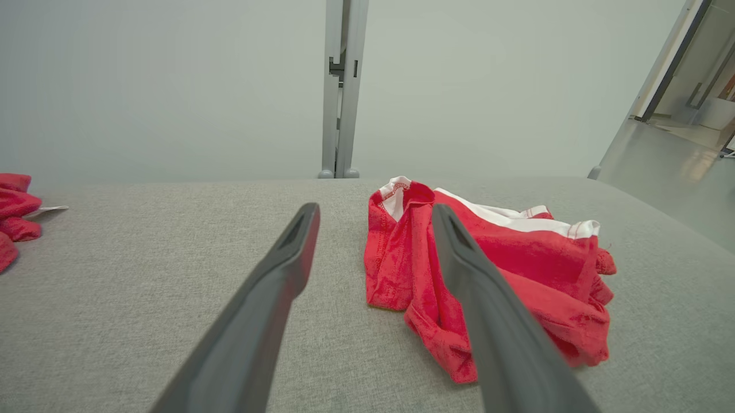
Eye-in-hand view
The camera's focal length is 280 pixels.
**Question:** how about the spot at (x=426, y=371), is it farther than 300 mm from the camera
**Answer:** Nope

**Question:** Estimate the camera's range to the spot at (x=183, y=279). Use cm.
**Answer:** The spot at (x=183, y=279) sits about 22.7 cm away.

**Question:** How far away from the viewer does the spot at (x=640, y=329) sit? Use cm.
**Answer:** I'd say 24.1 cm.

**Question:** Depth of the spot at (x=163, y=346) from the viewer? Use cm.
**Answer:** Somewhere near 18.1 cm.

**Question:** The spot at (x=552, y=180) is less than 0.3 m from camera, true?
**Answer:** Nope

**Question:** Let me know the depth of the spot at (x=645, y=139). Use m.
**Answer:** Somewhere near 2.694 m.

